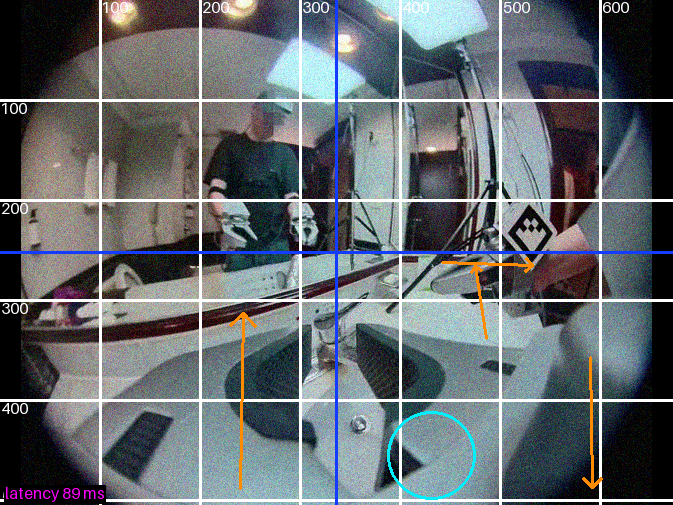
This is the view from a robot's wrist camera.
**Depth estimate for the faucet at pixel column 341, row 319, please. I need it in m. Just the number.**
0.251

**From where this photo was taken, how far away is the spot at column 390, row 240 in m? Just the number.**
0.939

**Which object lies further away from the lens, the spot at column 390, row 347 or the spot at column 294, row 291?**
spot at column 294, row 291

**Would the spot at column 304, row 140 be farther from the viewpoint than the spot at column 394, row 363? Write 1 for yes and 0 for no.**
1

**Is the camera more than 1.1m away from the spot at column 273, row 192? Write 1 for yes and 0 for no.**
0

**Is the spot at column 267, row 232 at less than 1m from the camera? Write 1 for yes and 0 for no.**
1

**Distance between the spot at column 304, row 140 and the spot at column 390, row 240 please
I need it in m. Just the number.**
1.642

